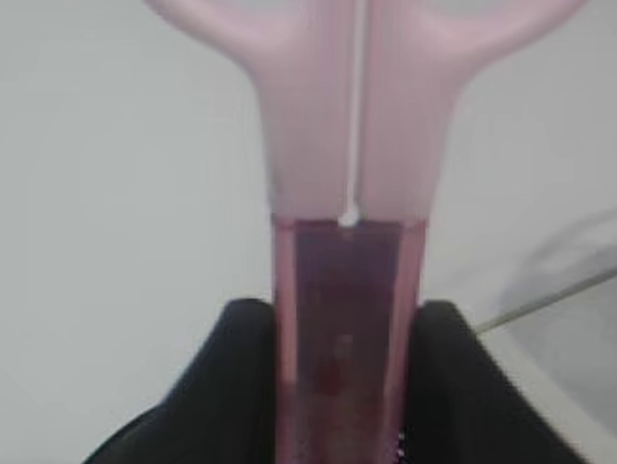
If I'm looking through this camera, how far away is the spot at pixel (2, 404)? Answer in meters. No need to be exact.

0.31 m.

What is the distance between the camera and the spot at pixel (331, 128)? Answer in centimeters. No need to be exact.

10 cm.

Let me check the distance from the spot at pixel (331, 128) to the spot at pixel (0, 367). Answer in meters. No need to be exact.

0.26 m.

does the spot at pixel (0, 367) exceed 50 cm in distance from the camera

No.

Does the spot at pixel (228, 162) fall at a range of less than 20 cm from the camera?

No.

